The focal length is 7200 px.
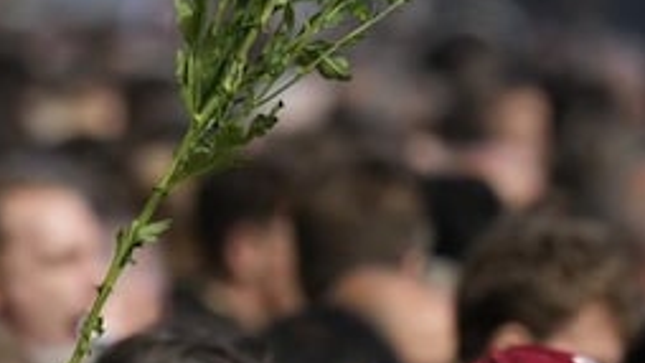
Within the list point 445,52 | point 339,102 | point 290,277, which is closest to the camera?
point 290,277

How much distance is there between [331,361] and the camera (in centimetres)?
1775

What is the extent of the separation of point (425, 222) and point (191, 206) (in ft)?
4.58

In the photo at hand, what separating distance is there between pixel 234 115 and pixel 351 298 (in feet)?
31.3

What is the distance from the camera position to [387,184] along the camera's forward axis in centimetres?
2223

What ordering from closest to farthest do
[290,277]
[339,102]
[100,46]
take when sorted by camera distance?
[290,277]
[339,102]
[100,46]

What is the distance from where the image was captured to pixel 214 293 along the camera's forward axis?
22466 millimetres

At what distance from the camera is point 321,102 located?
131 ft

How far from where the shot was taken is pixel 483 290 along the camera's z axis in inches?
682

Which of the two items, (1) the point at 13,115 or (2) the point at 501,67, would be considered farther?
(2) the point at 501,67

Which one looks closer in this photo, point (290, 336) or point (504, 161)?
point (290, 336)

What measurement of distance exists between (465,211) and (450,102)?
10519mm

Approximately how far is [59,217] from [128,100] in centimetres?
1415

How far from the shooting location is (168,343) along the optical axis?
14402 millimetres

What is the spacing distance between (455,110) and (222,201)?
1082cm

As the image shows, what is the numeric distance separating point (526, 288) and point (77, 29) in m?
61.3

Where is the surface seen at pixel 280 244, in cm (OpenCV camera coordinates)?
(-13, 20, 2261)

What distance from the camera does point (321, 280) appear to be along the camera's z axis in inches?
847

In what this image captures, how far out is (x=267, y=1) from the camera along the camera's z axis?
10.8 metres

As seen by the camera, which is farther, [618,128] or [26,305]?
[618,128]

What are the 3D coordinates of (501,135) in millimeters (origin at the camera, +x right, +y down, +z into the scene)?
(785, -201, 31619)

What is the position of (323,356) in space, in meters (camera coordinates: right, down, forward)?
(0.00, 0.43, 17.80)

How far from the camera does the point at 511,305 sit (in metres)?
17.3
